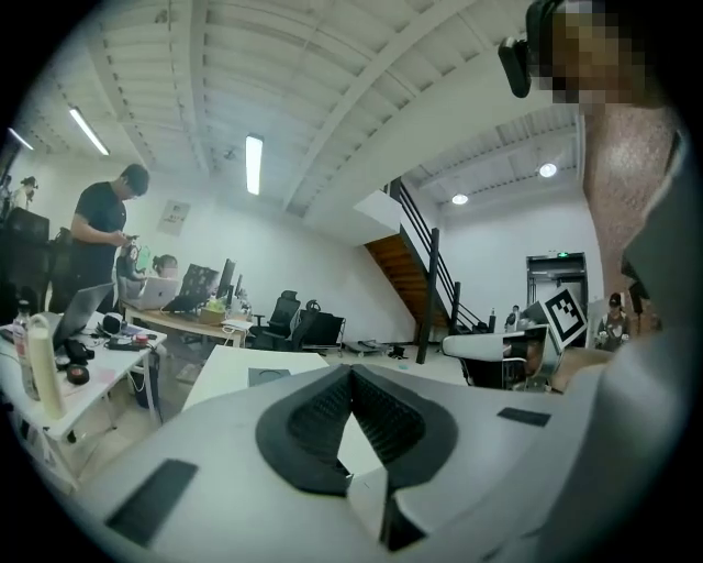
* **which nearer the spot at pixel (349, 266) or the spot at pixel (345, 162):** spot at pixel (345, 162)
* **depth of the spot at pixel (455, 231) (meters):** 6.66
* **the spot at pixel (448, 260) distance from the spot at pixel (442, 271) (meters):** 2.44
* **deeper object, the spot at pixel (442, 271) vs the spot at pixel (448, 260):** spot at pixel (448, 260)
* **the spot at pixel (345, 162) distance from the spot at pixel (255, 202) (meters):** 2.27
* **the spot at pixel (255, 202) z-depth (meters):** 3.21
